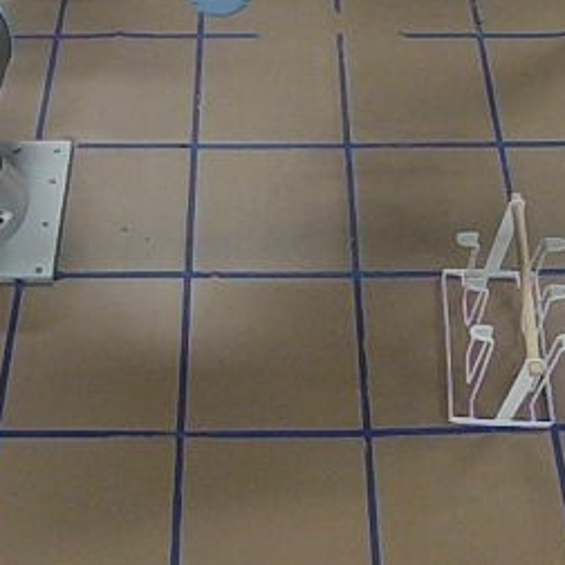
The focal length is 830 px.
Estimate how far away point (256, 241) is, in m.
1.210
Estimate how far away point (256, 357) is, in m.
1.116
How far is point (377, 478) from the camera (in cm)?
102.8
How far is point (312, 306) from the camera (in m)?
1.156
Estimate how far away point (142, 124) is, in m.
1.319
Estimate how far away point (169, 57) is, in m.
1.394
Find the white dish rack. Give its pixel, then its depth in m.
(505, 357), 1.107 m
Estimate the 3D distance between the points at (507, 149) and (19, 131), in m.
0.770
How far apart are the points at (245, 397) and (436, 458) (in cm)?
25.6
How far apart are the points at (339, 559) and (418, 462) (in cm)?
15.8
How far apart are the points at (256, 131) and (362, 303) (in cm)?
35.1
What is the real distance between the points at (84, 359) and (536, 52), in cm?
90.7
